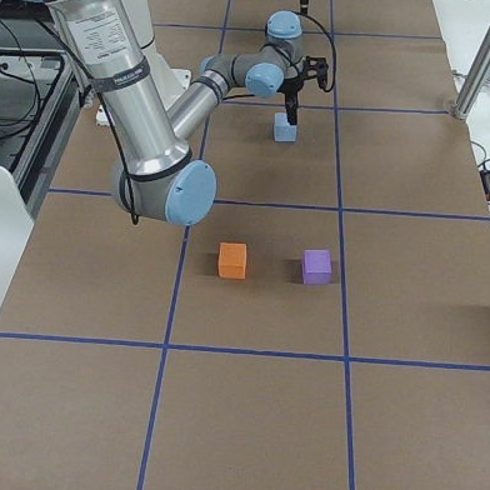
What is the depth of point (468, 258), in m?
1.149
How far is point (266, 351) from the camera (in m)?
1.012
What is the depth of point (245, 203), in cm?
124.5
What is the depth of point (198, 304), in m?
1.078
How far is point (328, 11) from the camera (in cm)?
178.0
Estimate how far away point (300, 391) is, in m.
0.964
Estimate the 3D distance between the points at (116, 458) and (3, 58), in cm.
261.0
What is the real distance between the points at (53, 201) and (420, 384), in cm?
100.9
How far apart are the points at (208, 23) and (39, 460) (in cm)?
147.2
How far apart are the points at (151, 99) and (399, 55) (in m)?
1.183
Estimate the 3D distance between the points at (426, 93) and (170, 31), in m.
0.932
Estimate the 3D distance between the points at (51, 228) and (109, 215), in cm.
14.6
